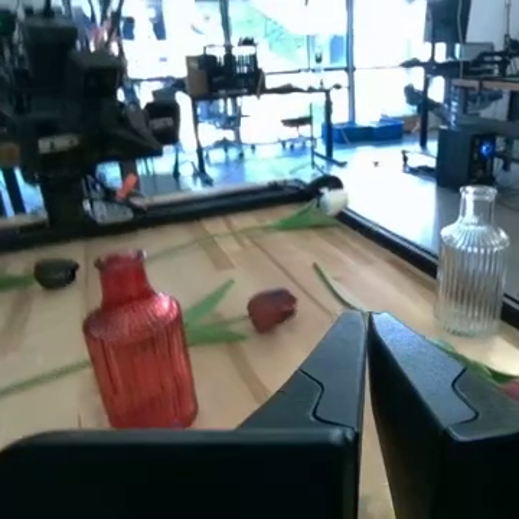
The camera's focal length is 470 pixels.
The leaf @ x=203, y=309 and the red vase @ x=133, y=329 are 16.6 centimetres apart.
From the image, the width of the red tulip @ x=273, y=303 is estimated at 4.3 centimetres.
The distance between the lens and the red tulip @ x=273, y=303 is 42.0 centimetres.
